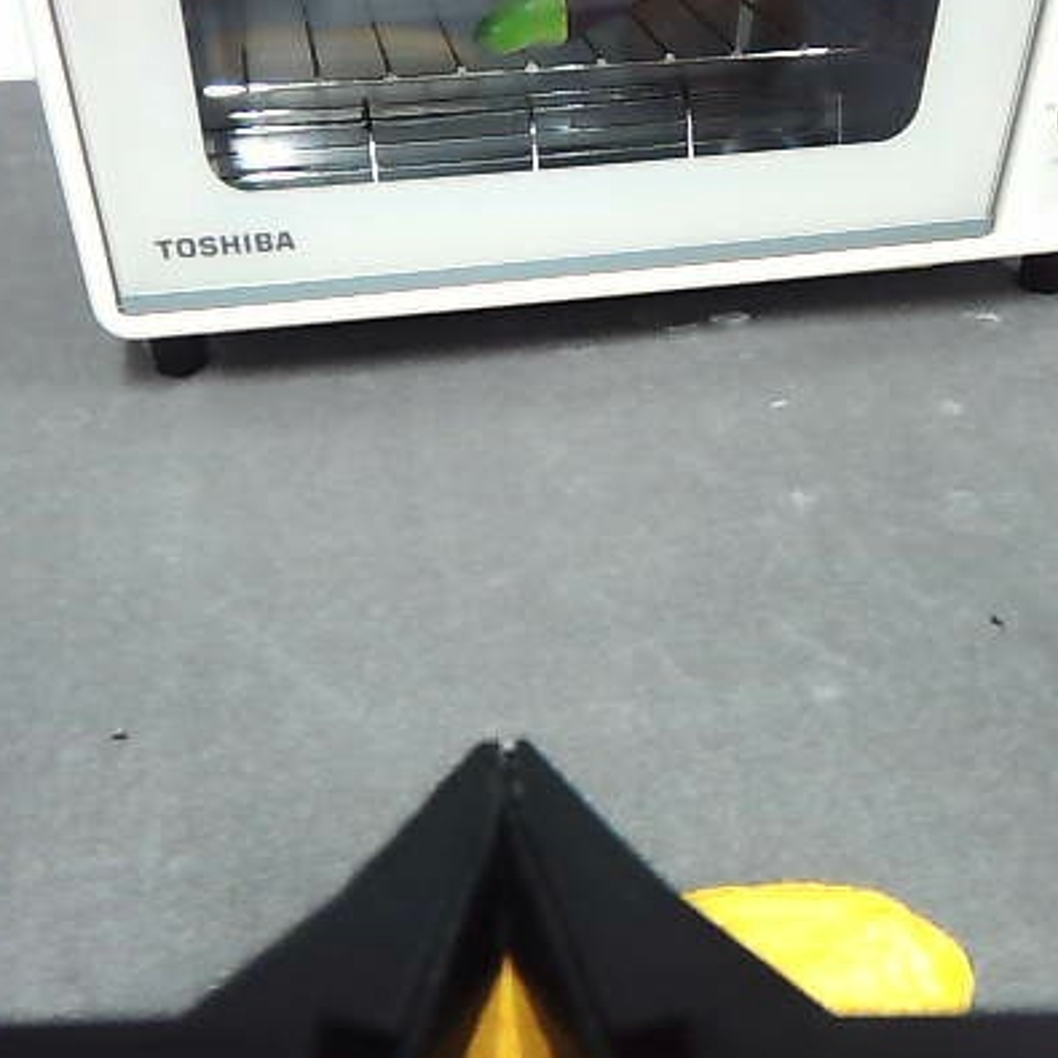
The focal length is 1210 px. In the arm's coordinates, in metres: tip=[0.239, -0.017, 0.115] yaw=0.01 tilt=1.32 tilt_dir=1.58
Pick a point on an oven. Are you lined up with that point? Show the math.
Oven: at (652, 92)
Where the gripper would land if lowered vertically: below the image
Gap right in the image ≈ 0.044 m
Gap up in the image ≈ 0.300 m
Image right, in the arm's axes = (cos(yaw), sin(yaw)) = (cos(0.01), sin(0.01)) = (1.000, 0.010)
Image up, in the arm's axes = (-sin(yaw), cos(yaw)) = (-0.010, 1.000)
Move = gap right × image right + gap up × image up = 0.044 × (1.000, 0.010) + 0.300 × (-0.010, 1.000) = (0.041, 0.300) m
Goal = tip + move = (0.239, -0.017) + (0.041, 0.300) = (0.280, 0.283) m
Distance to move = √(0.041² + 0.300²) = 0.303 m
Lined up (within 0.02 m)? 0.303 ≥ 0.02, so no
